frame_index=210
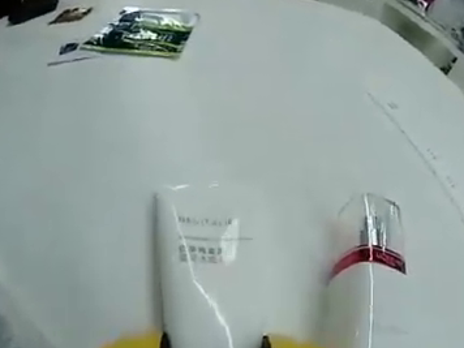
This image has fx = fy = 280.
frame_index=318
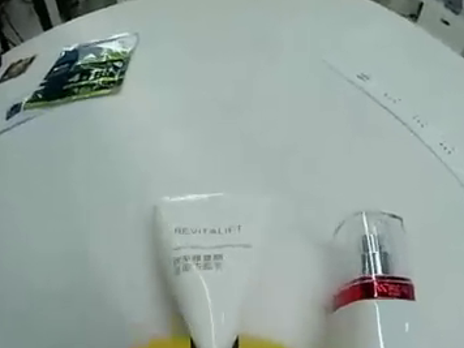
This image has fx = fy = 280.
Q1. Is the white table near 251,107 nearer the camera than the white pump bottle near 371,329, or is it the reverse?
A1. The closer one is the white pump bottle.

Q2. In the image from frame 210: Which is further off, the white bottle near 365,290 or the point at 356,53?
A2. That's the point at 356,53.

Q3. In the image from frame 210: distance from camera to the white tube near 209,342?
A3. Somewhere near 0.100 m.

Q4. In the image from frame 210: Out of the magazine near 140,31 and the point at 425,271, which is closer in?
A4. It looks like the point at 425,271 is nearer.

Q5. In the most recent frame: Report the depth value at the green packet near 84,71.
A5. I'd estimate 0.276 m.

